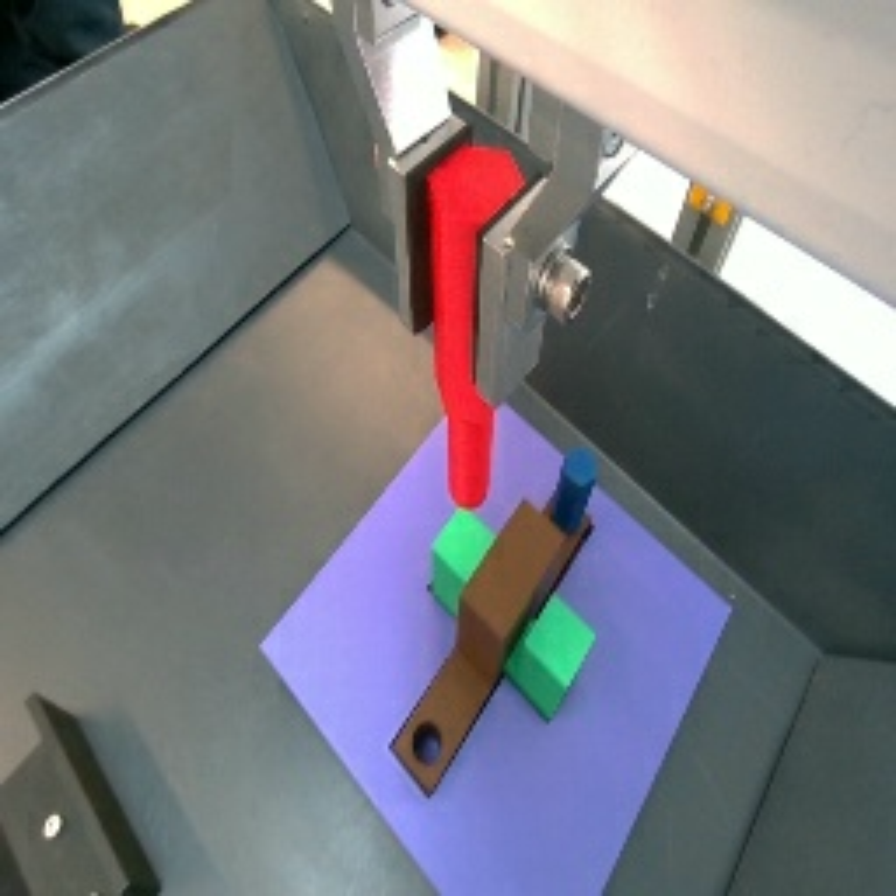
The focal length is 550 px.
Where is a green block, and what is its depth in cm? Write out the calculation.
Pixel: (551, 652)
Endpoints: (526, 692), (577, 617)
Size in the image = √((577 - 526)² + (692 - 617)²) = 91 px
Actual size ≈ 5.1 cm
Depth = focal length · actual size / size in the image = 550 · 5.1 / 91 = 30.8 cm
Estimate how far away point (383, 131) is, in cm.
12.4
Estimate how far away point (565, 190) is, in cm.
10.2
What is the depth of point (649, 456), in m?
0.451
